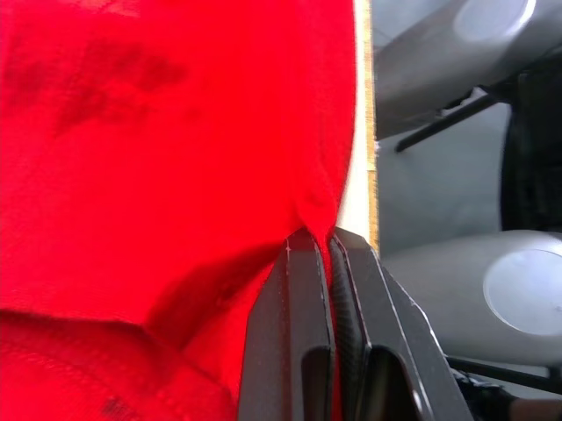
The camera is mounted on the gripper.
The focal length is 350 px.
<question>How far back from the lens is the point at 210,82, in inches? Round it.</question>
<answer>Approximately 5 inches.</answer>
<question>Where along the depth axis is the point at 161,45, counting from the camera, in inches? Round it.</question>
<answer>Its depth is about 5 inches.</answer>
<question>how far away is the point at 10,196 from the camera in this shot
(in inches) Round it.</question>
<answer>I'd estimate 4 inches.</answer>
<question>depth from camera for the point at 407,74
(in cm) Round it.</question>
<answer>About 34 centimeters from the camera.</answer>
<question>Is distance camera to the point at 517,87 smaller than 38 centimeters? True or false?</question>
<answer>true</answer>
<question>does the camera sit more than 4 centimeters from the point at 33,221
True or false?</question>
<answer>true</answer>
